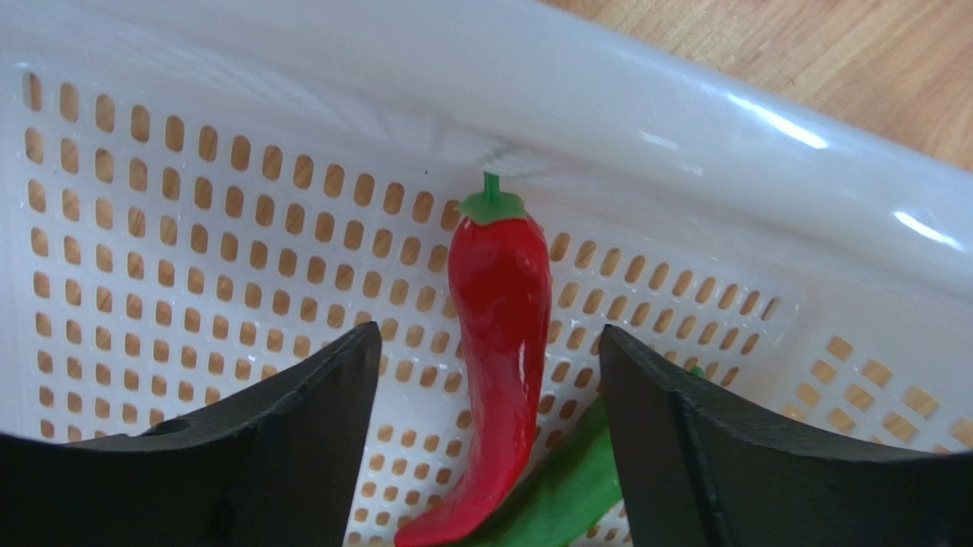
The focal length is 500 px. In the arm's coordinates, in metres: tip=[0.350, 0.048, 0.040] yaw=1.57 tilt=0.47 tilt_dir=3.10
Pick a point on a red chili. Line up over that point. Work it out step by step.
Red chili: pixel (496, 331)
Going straight down, the gripper lands at: (490, 341)
Offset right in the picture ≈ 0.002 m
Offset up in the picture ≈ 0.007 m
Picture right, in the arm's axes = (cos(yaw), sin(yaw)) = (cos(1.57), sin(1.57)) = (0.001, 1.000)
Picture up, in the arm's axes = (-sin(yaw), cos(yaw)) = (-1.000, 0.001)
Move = offset right × picture right + offset up × picture up = 0.002 × (0.001, 1.000) + 0.007 × (-1.000, 0.001) = (-0.007, 0.002) m
Goal = tip + move = (0.350, 0.048) + (-0.007, 0.002) = (0.343, 0.050) m
Length of the move = √((-0.007)² + 0.002²) = 0.007 m
Lined up before the move (within 0.02 m)? 0.007 < 0.02, so yes
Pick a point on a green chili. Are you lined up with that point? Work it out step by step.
Green chili: pixel (565, 496)
Going straight down, the gripper lands at: (490, 341)
Offset right in the picture ≈ 0.029 m
Offset up in the picture ≈ -0.074 m
Picture right, in the arm's axes = (cos(yaw), sin(yaw)) = (cos(1.57), sin(1.57)) = (0.001, 1.000)
Picture up, in the arm's axes = (-sin(yaw), cos(yaw)) = (-1.000, 0.001)
Move = offset right × picture right + offset up × picture up = 0.029 × (0.001, 1.000) + (-0.074) × (-1.000, 0.001) = (0.074, 0.029) m
Goal = tip + move = (0.350, 0.048) + (0.074, 0.029) = (0.424, 0.077) m
Length of the move = √(0.074² + 0.029²) = 0.079 m
Lined up (within 0.02 m)? 0.079 ≥ 0.02, so no
